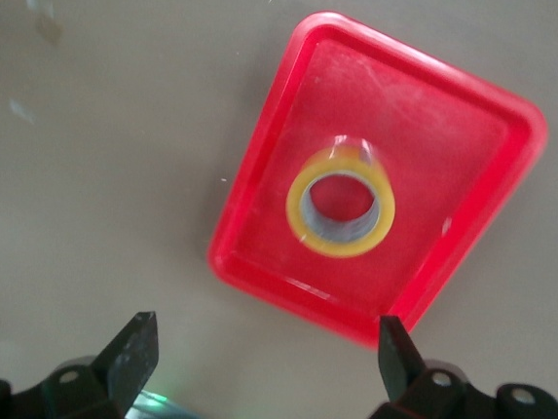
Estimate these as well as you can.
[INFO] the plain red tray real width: 263 millimetres
